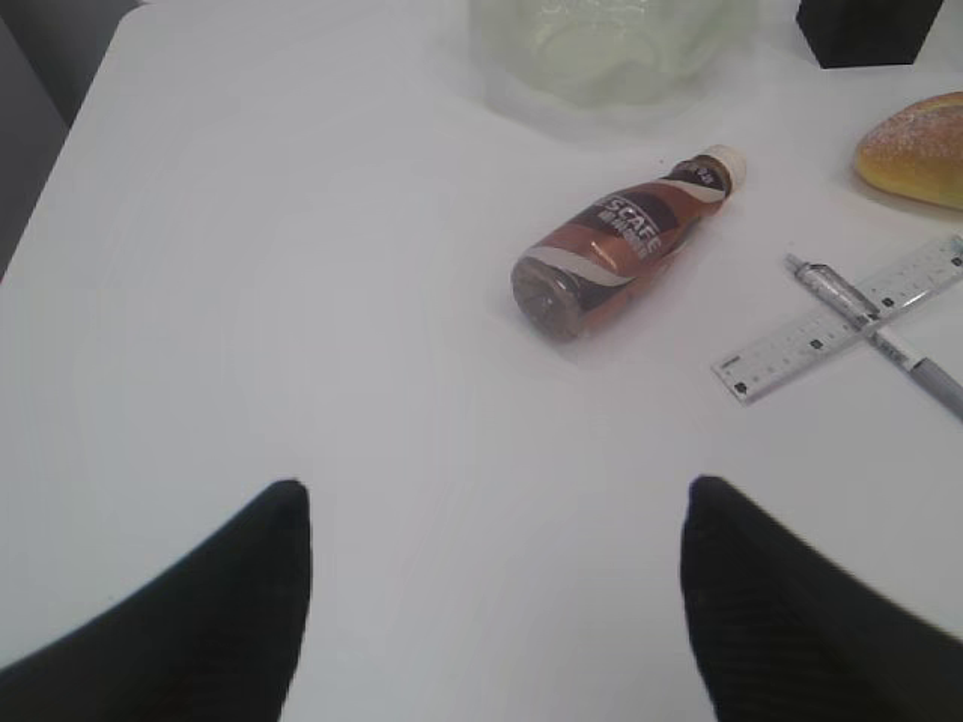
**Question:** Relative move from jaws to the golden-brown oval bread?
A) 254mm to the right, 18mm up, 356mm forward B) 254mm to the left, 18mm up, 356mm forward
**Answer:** A)

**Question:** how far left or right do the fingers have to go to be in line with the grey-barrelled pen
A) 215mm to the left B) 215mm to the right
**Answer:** B)

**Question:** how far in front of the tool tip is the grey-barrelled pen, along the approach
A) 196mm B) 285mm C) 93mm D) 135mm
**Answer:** B)

